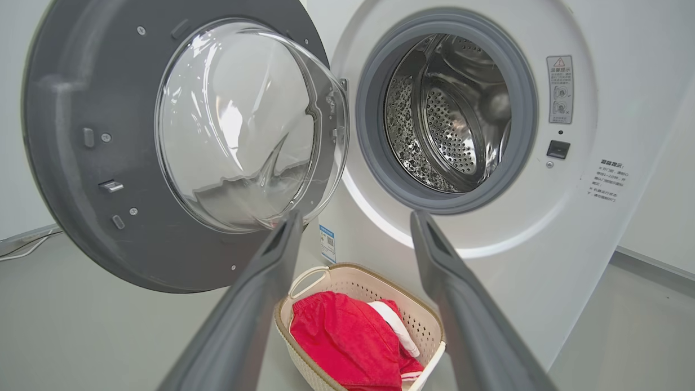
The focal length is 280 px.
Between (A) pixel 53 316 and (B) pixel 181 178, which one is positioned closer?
(B) pixel 181 178

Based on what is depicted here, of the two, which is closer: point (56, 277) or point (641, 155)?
point (641, 155)

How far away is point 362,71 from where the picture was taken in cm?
52.8

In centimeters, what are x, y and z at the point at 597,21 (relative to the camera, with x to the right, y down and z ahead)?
(24.8, -17.3, 27.6)

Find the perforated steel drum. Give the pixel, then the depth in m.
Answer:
(447, 120), 0.809 m

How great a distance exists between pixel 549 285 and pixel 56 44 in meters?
0.586

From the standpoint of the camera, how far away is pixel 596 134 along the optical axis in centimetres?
30.1

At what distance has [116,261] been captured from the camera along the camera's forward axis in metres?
0.255

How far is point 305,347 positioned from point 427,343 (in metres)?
0.231

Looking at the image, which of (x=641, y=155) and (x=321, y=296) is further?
(x=321, y=296)

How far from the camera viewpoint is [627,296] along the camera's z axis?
2.328ft

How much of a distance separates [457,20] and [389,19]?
129 millimetres

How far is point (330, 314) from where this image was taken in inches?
20.21

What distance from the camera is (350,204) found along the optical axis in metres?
0.637

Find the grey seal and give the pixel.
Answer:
[374,159]

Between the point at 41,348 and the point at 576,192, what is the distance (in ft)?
3.383

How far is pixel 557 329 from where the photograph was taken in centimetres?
39.1

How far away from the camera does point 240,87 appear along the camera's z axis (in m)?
0.325

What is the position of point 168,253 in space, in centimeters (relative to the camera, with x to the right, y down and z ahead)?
(-19.5, 6.3, 29.4)
